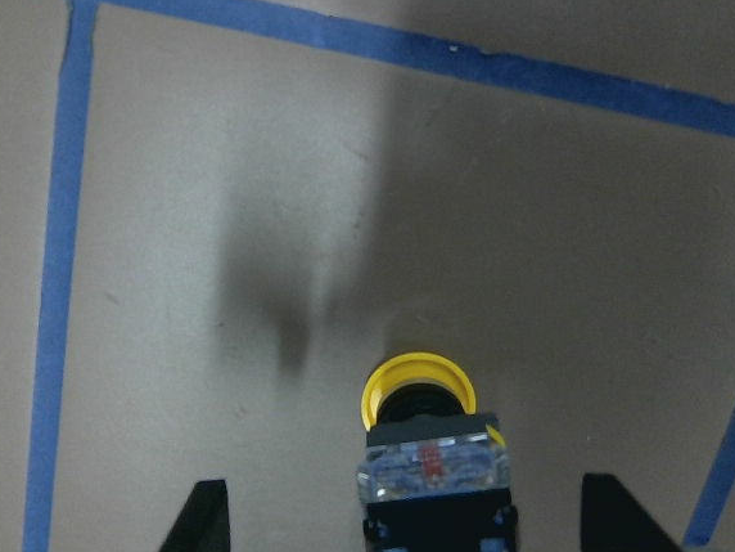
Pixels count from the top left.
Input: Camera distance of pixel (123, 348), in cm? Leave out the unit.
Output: 20.2
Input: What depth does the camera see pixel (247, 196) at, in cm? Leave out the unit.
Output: 18.7
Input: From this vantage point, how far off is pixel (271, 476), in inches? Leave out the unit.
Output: 8.5
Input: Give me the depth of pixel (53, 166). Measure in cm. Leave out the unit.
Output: 18.8
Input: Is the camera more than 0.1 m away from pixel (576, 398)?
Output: yes
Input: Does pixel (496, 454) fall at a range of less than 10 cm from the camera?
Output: no
